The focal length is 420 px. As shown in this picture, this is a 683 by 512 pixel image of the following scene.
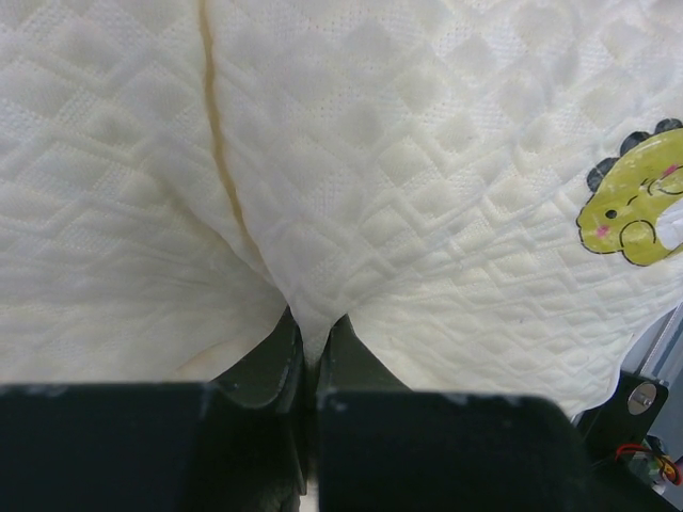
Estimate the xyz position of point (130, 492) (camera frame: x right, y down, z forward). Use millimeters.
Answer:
(-14, 16, 28)

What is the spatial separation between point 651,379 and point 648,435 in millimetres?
65

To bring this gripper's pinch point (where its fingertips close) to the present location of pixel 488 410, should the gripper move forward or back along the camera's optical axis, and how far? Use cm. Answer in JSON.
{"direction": "back", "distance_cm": 11.8}

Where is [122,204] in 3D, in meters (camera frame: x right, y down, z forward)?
(-0.062, -0.016, 0.119)

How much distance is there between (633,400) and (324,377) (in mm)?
359

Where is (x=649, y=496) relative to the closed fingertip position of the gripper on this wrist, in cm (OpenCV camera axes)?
(22.7, 15.2, 14.9)

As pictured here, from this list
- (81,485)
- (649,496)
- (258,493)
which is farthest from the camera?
(649,496)

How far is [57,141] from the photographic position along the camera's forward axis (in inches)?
4.29

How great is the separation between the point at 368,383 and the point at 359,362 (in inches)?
0.46

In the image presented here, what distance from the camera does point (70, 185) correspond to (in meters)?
0.113

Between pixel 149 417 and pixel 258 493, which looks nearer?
pixel 149 417

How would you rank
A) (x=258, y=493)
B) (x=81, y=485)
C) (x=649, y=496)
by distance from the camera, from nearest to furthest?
(x=81, y=485) < (x=258, y=493) < (x=649, y=496)

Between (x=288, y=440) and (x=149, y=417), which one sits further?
(x=288, y=440)

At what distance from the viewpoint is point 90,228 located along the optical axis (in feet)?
0.390

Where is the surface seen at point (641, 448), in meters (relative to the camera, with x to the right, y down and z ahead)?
(0.258, 0.160, 0.353)

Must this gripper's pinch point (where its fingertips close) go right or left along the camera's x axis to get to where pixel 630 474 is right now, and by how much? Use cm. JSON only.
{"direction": "right", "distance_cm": 23.0}

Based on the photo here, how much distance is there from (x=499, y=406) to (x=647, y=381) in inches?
15.52

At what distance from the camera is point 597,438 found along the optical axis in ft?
1.098

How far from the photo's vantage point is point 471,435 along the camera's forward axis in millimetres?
31

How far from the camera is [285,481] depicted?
0.066m

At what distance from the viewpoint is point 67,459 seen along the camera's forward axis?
1.17 inches

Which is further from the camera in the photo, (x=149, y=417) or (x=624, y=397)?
(x=624, y=397)

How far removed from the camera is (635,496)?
29.8 cm

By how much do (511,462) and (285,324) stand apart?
9.0 centimetres

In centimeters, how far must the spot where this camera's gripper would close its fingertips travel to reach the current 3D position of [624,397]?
30.9

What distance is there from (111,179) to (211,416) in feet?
0.336

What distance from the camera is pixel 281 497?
6.8 cm
